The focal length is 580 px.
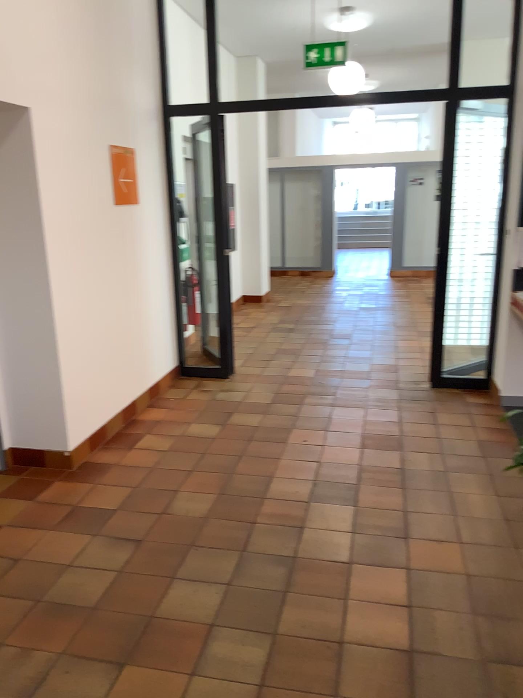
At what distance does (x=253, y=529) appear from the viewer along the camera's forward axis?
289 cm

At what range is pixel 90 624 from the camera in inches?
89.1

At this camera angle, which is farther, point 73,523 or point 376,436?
point 376,436

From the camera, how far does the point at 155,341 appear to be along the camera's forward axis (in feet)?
16.0

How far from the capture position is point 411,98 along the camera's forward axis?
447cm

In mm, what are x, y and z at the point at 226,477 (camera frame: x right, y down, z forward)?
(-203, 805, 3430)

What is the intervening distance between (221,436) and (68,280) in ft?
4.78

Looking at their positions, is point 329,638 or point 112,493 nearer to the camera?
point 329,638

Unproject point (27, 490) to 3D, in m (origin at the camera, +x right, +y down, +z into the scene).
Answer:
(-1.33, 0.85, 3.31)

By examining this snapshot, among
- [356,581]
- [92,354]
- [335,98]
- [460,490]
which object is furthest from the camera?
[335,98]

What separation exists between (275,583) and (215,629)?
357 millimetres

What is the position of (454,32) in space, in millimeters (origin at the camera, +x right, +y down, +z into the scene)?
(1436, -2275, 4266)

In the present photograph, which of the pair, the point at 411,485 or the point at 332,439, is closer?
the point at 411,485

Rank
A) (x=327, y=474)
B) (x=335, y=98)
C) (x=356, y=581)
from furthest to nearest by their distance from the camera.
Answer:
(x=335, y=98), (x=327, y=474), (x=356, y=581)

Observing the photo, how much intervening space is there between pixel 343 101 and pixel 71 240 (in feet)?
8.32

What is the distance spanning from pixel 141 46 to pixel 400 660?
14.4ft

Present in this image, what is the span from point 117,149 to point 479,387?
342 centimetres

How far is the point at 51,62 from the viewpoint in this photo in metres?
3.25

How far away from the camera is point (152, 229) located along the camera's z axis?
4.77 metres

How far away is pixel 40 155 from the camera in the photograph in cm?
319

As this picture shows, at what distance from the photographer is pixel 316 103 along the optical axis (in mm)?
4664

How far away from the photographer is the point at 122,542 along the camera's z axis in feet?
9.18

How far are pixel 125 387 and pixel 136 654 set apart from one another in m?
2.46
